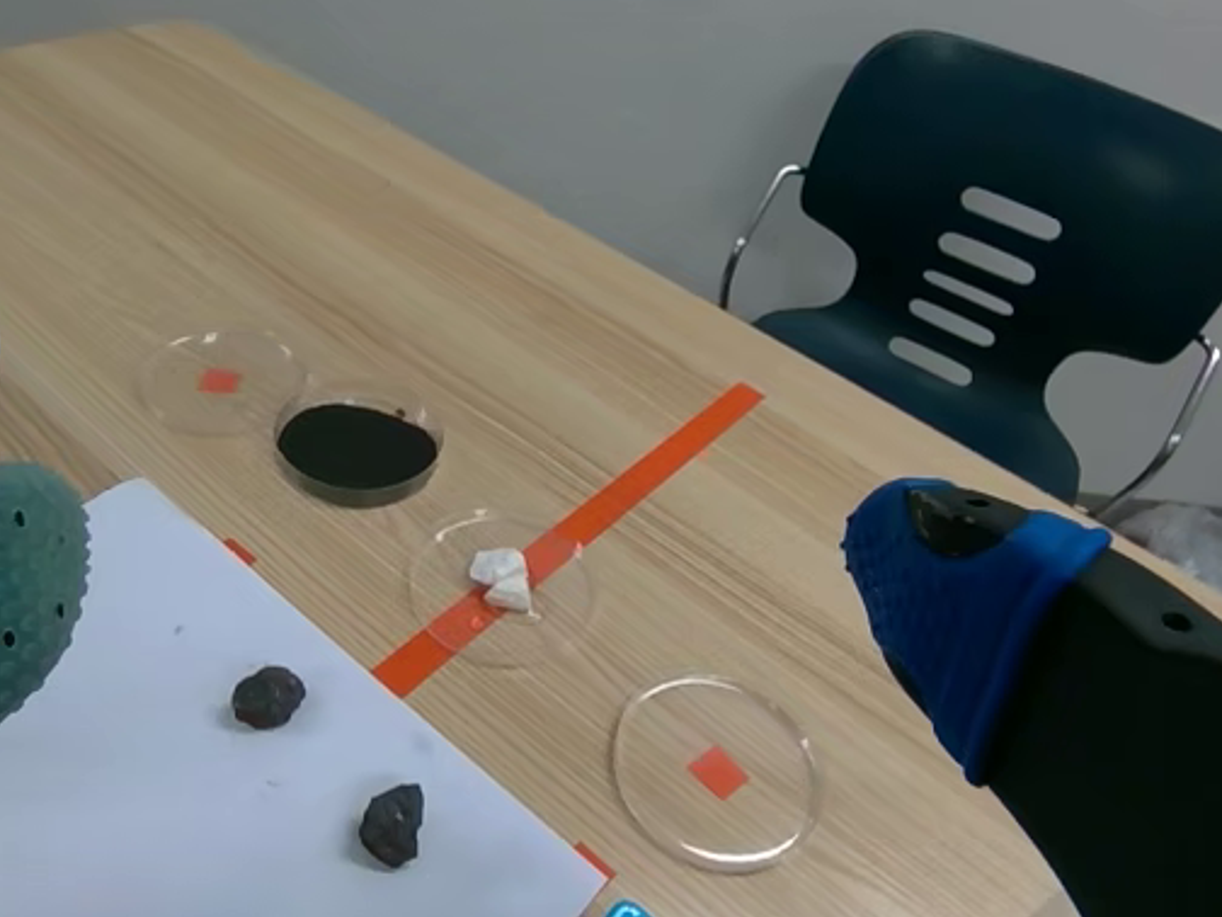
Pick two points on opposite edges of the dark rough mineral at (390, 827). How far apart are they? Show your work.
Real span ≈ 2.8 cm
Edge pixels: (385, 864), (396, 787)
Apparent span = √((396 - 385)² + (864 - 787)²) = 78 px
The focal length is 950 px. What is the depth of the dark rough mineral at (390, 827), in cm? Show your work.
Depth = focal length · real span / apparent span = 950 · 2.8 / 78 = 34.1 cm
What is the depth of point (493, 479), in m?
0.513
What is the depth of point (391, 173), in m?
0.732
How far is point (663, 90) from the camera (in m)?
1.165
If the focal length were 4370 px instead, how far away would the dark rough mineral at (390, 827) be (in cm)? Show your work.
Depth = focal length · real span / apparent span = 4370 · 2.8 / 78 = 156.9 cm
